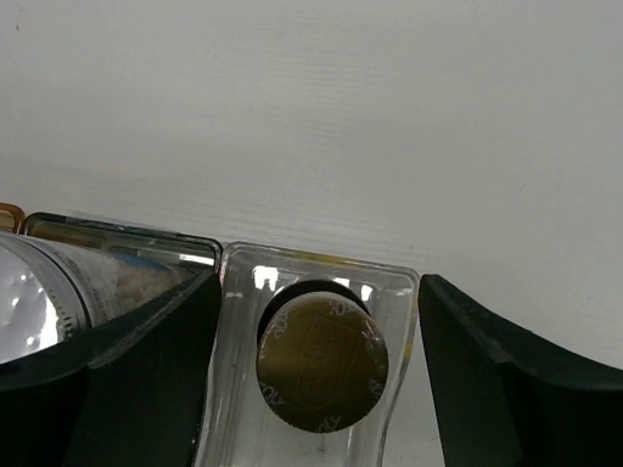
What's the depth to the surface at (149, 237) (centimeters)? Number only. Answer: 19.1
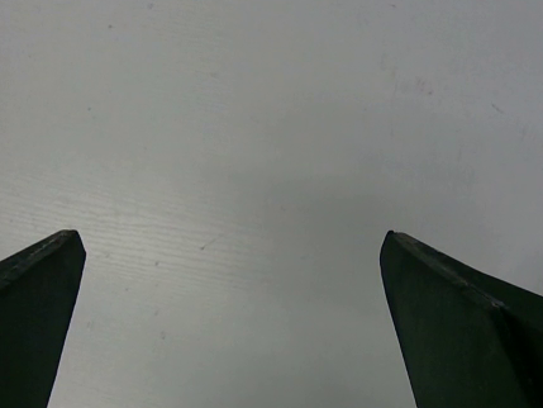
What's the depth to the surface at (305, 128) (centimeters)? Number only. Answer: 39.7
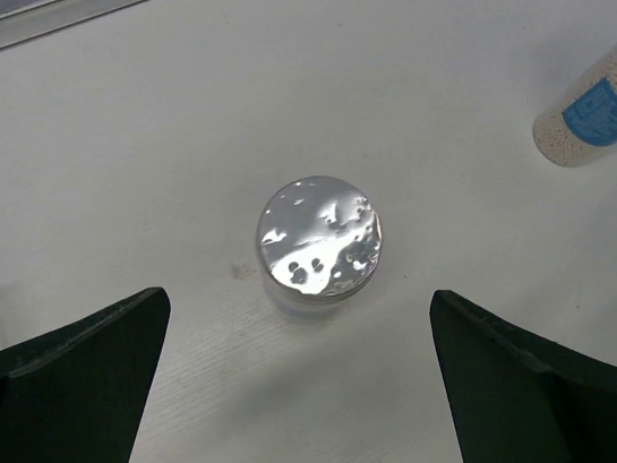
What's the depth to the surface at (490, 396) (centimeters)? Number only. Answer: 9.8
